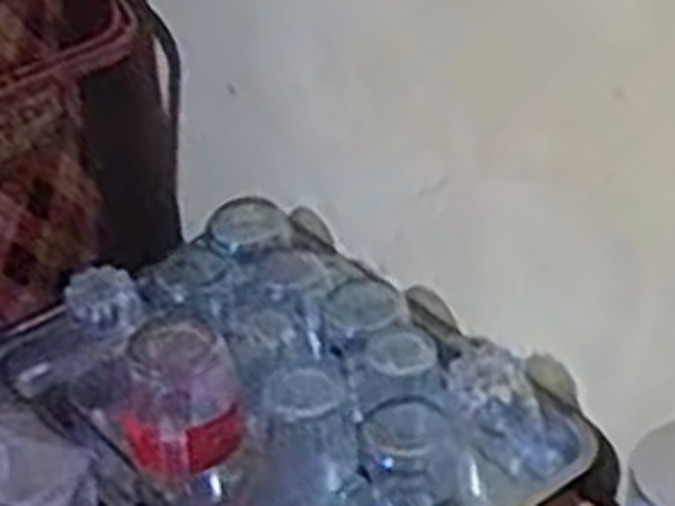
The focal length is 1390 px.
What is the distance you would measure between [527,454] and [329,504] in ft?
0.465

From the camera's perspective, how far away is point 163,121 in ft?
3.960

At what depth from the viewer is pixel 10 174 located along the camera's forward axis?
114.8cm

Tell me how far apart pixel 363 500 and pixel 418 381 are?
8.7 centimetres

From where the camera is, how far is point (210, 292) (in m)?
1.059

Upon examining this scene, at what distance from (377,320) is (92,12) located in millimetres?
402

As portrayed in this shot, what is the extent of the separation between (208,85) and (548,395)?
1.373 ft

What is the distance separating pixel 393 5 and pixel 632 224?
0.225 metres

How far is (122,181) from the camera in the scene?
120.9cm

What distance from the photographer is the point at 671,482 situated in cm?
82.7

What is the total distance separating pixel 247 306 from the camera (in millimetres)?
1051

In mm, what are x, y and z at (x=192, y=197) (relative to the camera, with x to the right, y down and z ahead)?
(-127, -49, 1230)

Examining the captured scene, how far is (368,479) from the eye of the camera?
903 millimetres

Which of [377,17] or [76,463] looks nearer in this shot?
[76,463]

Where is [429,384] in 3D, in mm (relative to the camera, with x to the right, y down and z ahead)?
(61, 87, 924)

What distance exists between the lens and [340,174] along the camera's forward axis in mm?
1087

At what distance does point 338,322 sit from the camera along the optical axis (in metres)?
1.018

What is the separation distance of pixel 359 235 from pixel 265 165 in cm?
11.9

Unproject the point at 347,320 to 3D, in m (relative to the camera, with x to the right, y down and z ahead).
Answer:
(0.007, 0.049, 1.018)
